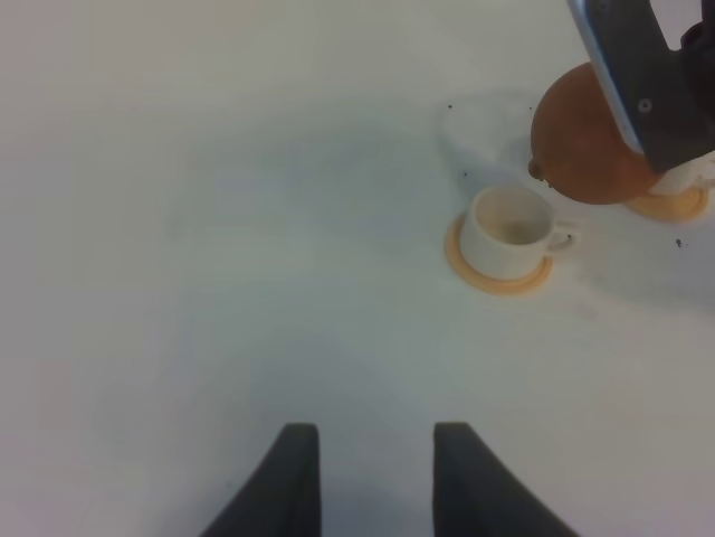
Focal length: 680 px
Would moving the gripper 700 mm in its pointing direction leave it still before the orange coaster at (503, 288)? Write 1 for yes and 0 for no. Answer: 0
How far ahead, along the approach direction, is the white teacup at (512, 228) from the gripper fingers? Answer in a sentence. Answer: Looking down the gripper's axis, the fingertips are behind the white teacup at (512, 228) by 335 mm.
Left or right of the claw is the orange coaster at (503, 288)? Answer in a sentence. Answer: Compared with the jaws, the orange coaster at (503, 288) is off to the right.
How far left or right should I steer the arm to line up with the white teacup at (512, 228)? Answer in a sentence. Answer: The lateral move that lines the hand up with the white teacup at (512, 228) is 100 mm right.
